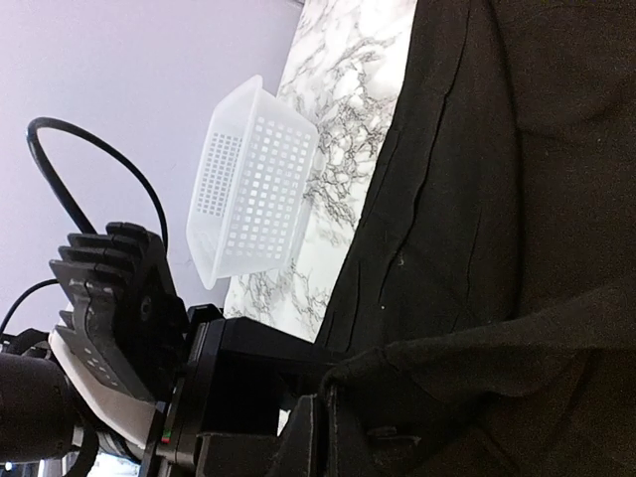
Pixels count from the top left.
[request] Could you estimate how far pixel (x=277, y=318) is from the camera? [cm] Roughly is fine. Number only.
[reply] 46
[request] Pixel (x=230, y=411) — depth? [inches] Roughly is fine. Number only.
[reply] 5
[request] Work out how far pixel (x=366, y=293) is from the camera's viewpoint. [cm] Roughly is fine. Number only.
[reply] 29
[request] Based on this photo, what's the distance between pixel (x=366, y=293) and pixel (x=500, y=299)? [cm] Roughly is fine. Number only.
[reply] 13
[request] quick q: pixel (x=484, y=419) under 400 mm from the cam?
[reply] Yes
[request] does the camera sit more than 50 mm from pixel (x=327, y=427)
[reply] Yes
